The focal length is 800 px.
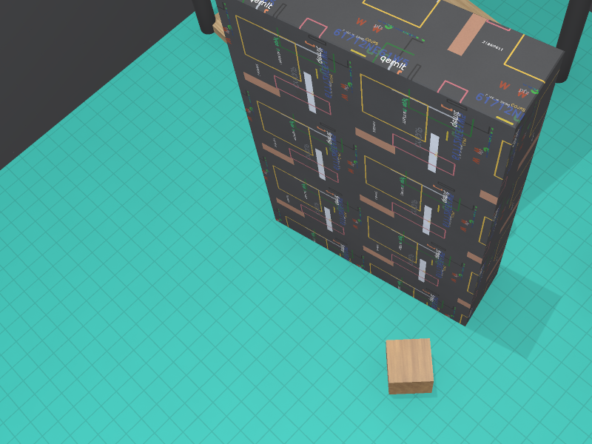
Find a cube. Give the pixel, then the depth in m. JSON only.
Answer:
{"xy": [409, 366], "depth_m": 0.638}

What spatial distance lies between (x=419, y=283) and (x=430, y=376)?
7.8 cm

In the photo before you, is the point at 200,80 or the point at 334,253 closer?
the point at 334,253

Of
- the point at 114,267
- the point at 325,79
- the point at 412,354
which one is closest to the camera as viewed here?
the point at 325,79

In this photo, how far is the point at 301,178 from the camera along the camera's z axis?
0.632 metres

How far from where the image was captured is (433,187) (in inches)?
20.34

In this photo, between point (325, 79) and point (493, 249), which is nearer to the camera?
point (325, 79)

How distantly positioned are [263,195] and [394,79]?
336mm

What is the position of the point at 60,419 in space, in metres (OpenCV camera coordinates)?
(-0.200, 0.168, 0.684)

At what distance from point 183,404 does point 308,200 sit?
7.97 inches

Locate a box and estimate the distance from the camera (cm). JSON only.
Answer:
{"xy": [394, 132], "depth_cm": 48.9}

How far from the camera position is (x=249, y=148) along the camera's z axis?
0.788 meters

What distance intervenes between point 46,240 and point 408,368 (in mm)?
364

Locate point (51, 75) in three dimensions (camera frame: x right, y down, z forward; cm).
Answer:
(-31.7, -19.1, 104.4)

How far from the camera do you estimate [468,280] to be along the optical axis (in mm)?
602

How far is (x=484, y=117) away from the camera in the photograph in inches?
16.59

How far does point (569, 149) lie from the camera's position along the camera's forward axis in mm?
751

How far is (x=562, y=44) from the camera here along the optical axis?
739 mm

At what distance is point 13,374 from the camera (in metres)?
0.707
